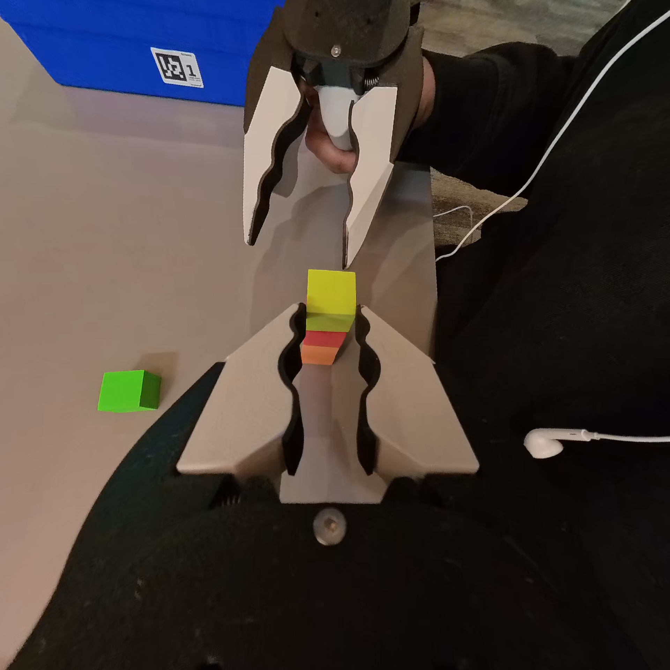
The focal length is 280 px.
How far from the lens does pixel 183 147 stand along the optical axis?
29.4 cm

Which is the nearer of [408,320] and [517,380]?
[517,380]

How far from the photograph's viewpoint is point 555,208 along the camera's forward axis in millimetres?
180

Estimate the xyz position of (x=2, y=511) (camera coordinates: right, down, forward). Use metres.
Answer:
(-0.211, 0.112, 0.178)

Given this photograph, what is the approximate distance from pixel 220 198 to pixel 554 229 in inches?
11.02

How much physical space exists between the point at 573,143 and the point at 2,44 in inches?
22.43

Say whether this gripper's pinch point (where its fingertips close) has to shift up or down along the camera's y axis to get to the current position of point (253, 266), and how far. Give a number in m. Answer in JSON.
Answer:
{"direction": "up", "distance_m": 0.048}

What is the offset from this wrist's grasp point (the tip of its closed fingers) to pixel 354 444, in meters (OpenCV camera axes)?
(0.015, 0.100, 0.066)

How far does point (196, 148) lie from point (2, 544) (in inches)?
13.90

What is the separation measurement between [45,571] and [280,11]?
36.4 cm

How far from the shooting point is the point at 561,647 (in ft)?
0.125

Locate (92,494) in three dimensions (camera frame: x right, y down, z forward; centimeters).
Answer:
(-16.1, 10.6, 18.7)

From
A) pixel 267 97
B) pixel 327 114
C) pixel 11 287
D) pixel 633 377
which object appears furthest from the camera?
pixel 11 287

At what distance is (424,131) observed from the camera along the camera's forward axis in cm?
24.8

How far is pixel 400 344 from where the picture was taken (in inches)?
4.07

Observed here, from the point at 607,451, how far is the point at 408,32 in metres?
0.238

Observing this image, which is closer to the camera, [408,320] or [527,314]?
[527,314]

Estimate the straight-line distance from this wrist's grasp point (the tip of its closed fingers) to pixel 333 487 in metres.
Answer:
0.138

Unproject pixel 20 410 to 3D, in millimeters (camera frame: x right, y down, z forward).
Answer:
(-221, 53, 198)

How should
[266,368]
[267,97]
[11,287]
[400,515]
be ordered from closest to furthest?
[400,515], [266,368], [267,97], [11,287]

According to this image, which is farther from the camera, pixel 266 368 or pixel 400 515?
pixel 266 368

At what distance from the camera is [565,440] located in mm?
146

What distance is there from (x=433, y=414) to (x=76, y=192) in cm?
35.9

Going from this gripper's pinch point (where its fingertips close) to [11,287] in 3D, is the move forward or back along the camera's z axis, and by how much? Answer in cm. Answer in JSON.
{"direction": "forward", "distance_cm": 7.2}

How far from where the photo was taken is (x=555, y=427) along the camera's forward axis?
5.92 inches

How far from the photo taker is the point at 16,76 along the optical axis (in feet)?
0.972

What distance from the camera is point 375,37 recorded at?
0.154 meters
